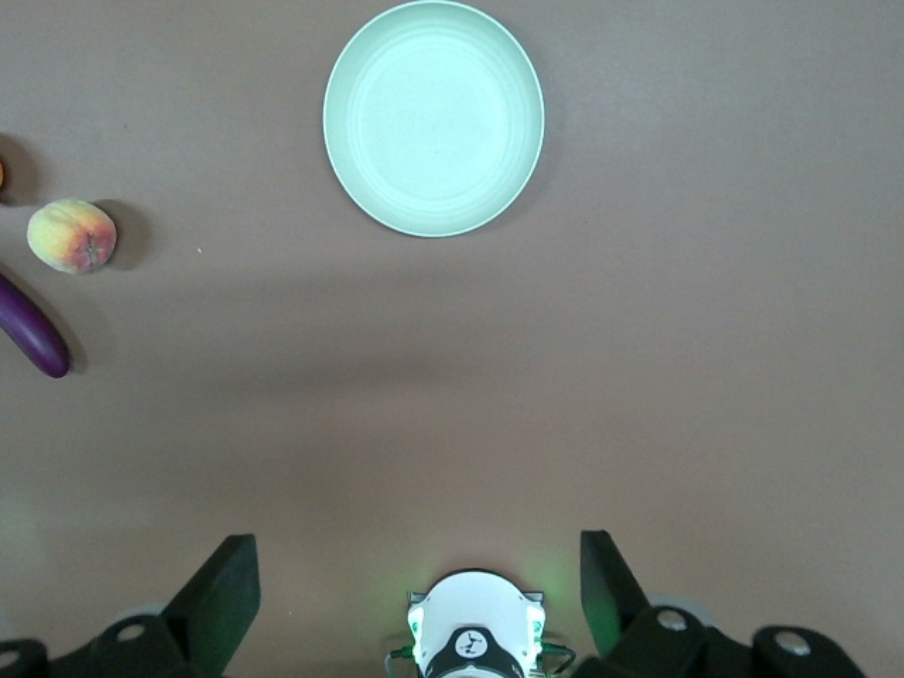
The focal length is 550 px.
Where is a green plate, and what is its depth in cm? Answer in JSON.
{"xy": [434, 99], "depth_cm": 56.4}
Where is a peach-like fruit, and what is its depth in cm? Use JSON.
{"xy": [71, 233], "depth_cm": 56.0}
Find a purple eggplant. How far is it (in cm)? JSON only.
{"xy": [23, 321], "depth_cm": 63.7}
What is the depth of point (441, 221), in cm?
59.2
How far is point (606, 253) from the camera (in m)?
0.607
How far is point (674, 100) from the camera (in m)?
0.557
